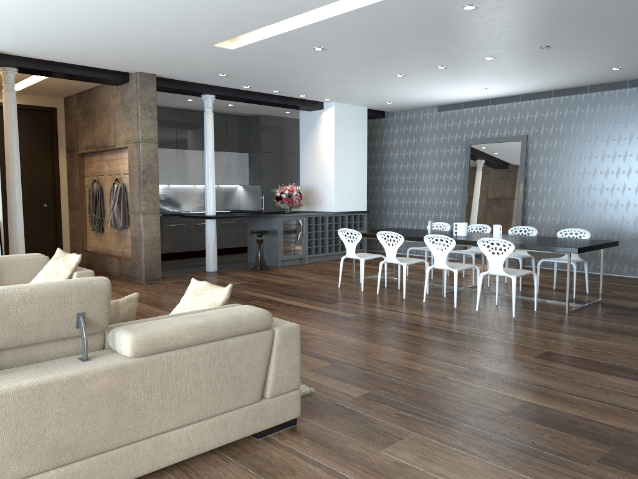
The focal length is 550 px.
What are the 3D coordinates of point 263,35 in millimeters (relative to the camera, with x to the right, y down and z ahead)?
(-606, -2235, 6069)

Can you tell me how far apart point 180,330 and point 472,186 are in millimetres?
8574

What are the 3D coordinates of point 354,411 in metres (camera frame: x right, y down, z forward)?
(0.21, 1.04, 3.34)

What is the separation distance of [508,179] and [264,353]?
793 centimetres

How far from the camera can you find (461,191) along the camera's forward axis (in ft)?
34.7

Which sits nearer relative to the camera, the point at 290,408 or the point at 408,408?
the point at 290,408

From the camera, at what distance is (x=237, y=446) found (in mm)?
2896

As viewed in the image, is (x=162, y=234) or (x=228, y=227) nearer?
(x=162, y=234)

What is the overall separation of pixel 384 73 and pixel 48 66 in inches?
177

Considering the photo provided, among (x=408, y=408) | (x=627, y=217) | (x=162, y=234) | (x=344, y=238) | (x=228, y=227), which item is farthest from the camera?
(x=228, y=227)

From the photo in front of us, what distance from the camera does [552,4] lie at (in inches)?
195

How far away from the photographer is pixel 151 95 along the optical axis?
7856mm

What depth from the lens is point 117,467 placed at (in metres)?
2.41

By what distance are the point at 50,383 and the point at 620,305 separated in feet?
20.3

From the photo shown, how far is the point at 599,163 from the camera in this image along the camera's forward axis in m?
8.74

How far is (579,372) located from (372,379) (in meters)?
1.54

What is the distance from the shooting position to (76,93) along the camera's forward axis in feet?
30.8

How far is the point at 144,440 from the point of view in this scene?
98.5 inches

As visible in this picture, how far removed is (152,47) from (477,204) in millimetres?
6366

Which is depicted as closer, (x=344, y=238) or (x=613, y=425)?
(x=613, y=425)

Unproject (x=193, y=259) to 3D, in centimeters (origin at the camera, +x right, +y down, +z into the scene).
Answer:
(-247, 40, 1085)

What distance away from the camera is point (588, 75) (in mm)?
8012

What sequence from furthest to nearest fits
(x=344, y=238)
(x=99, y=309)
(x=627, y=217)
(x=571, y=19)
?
(x=627, y=217)
(x=344, y=238)
(x=571, y=19)
(x=99, y=309)
